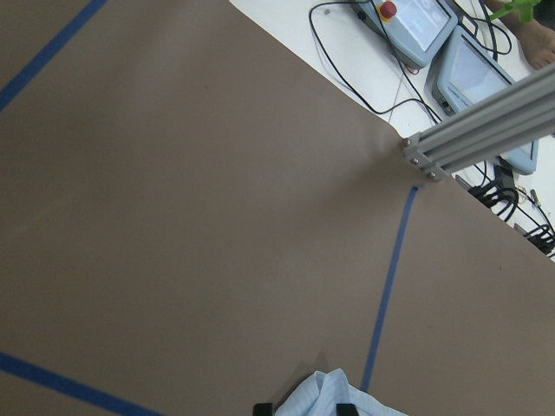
<question>which is deeper the spot at 445,57 or the spot at 136,249
Reply in plain English.</question>
<answer>It's the spot at 445,57.</answer>
<question>Estimate depth: the spot at 189,90. I need it in centimeters. Reply in plain English.</question>
<answer>I'd estimate 38.7 cm.</answer>
<question>camera to the spot at 143,154 distance pls
I need it in centimeters. Reply in plain English.</question>
<answer>It's 34.6 cm away.</answer>
